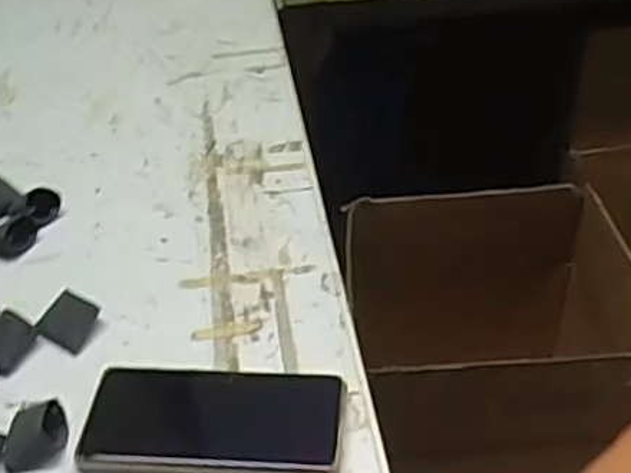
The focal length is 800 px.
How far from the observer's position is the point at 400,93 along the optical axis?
4.155ft

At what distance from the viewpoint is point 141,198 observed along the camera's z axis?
0.688m

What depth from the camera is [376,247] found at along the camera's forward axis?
1.187 m

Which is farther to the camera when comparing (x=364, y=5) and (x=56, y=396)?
(x=364, y=5)

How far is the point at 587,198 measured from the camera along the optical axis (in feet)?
3.781

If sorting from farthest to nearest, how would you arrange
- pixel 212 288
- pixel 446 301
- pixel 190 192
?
1. pixel 446 301
2. pixel 190 192
3. pixel 212 288

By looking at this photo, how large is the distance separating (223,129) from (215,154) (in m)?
0.033

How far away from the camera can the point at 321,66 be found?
1.147 meters

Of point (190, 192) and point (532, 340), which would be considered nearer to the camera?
point (190, 192)

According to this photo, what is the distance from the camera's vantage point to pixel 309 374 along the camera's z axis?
0.526m

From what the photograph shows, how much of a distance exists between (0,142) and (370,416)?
47.7 cm

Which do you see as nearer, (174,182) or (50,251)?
(50,251)

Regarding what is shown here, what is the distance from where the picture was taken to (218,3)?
0.937m

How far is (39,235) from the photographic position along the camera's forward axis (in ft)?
2.149

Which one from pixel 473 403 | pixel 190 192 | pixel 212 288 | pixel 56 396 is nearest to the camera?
pixel 56 396

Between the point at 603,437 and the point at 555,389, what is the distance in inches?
5.05

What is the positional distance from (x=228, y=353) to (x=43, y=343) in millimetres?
131

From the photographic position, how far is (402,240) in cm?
119.6

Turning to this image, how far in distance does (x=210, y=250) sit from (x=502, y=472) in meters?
0.626

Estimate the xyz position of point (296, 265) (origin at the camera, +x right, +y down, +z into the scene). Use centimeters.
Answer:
(-1.5, 2.3, 62.3)

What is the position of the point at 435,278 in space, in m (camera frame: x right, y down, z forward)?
(0.189, 0.067, 1.266)

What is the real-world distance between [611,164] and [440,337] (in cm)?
39.3

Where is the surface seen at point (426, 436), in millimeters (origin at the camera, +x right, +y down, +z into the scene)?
(140, 253, 1012)
